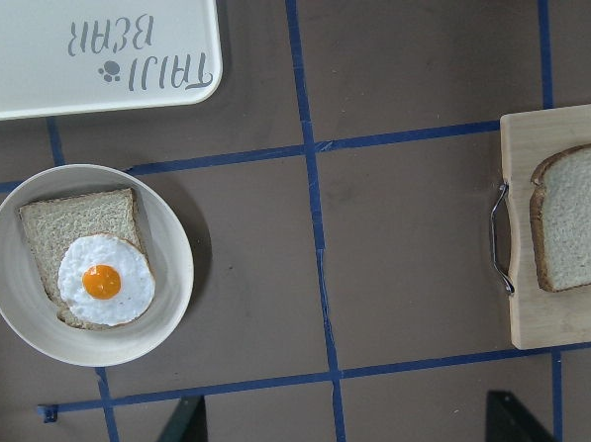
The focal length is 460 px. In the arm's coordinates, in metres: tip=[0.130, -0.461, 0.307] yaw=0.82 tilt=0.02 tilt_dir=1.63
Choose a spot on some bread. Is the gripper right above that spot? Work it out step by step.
Bread: pixel (576, 207)
Where the gripper would land: (316, 265)
Gap right in the picture ~ 0.249 m
Gap up in the picture ~ 0.054 m
Picture right, in the arm's axes = (cos(yaw), sin(yaw)) = (cos(0.82), sin(0.82)) = (0.682, 0.731)
Picture up, in the arm's axes = (-sin(yaw), cos(yaw)) = (-0.731, 0.682)
Move = gap right * picture right + gap up * picture up = 0.249 * (0.682, 0.731) + 0.054 * (-0.731, 0.682) = (0.130, 0.219) m
Goal = tip + move = (0.130, -0.461) + (0.130, 0.219) = (0.260, -0.242) m
Length of the move = sqrt(0.130**2 + 0.219**2) = 0.255 m
Lined up (within 0.02 m)? 0.255 >= 0.02, so no
